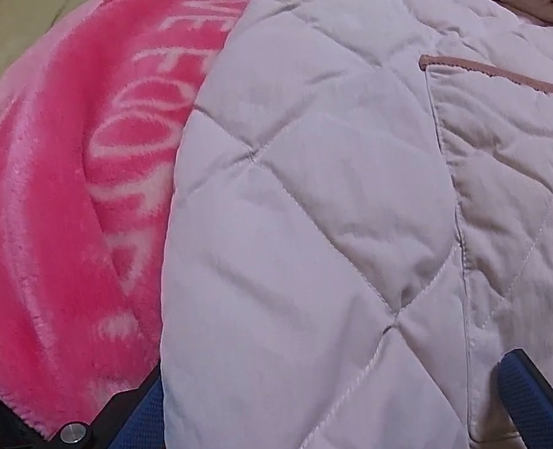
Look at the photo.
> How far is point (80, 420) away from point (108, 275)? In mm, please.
approximately 47 mm
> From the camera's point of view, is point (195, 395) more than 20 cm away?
no
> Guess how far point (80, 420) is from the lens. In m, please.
approximately 0.088 m
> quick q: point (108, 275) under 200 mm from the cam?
yes
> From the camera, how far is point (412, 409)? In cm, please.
approximately 8.4 cm
